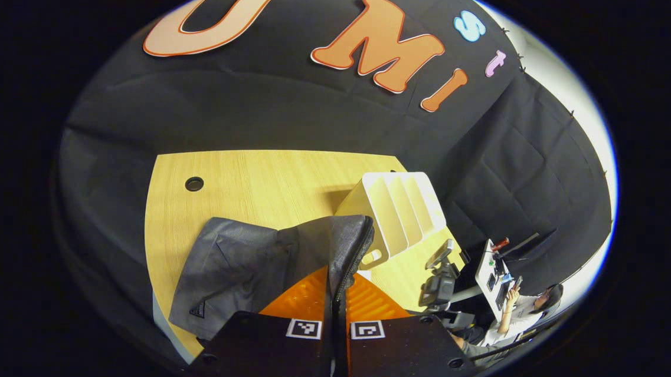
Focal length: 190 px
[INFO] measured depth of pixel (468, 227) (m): 1.128
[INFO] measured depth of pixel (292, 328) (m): 0.057
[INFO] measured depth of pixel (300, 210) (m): 0.552
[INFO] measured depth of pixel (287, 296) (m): 0.091
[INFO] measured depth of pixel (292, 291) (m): 0.097
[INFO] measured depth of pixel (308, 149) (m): 0.738
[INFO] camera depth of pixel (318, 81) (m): 0.440
